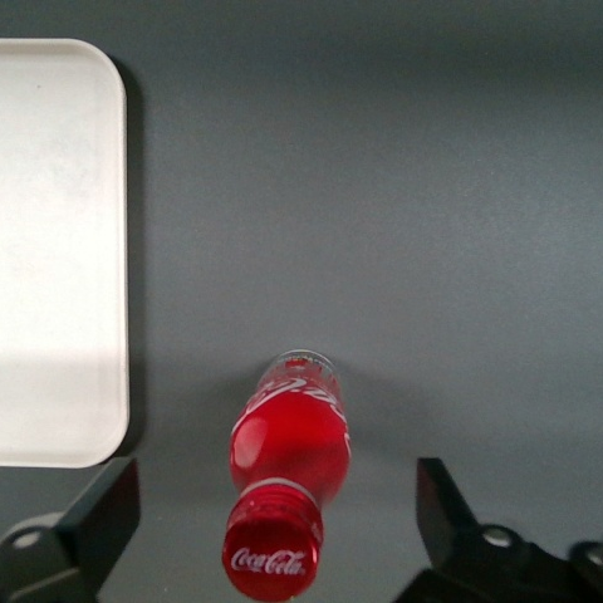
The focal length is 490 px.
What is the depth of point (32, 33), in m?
0.298
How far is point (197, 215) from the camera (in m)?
0.305
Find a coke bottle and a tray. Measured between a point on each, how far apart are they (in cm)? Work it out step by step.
Coke bottle: at (287, 471), depth: about 16.2 cm
Tray: at (8, 250), depth: about 30.8 cm
Difference across the image: about 20.4 cm
Depth difference = 30.8 - 16.2 = 14.6 cm
Total distance = sqrt(difference across the image^2 + depth difference^2) = sqrt(20.4^2 + 14.6^2) = 25.1 cm
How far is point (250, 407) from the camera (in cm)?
20.4
